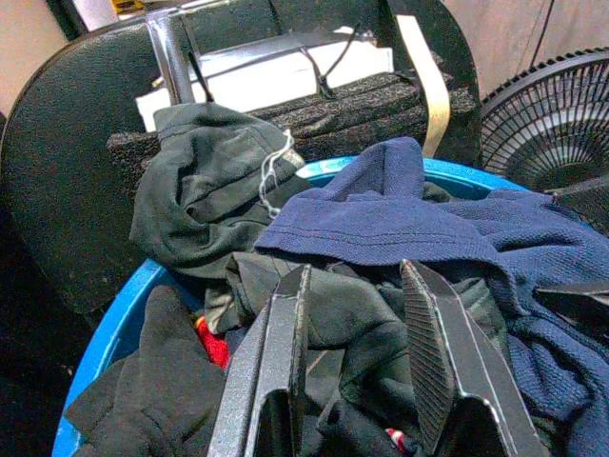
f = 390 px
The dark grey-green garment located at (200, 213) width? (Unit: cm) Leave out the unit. 6.7
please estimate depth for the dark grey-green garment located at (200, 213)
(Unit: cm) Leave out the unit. 21.5
